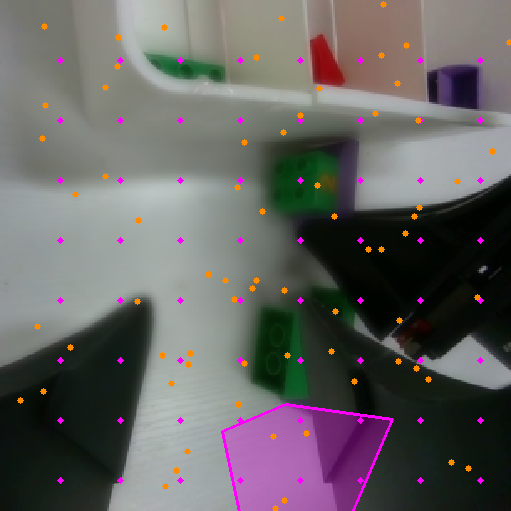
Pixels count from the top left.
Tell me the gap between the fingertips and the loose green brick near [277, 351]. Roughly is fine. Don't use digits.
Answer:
Ten centimetres.
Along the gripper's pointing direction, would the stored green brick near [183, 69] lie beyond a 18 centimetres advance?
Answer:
No.
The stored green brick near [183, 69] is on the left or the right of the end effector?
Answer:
Left.
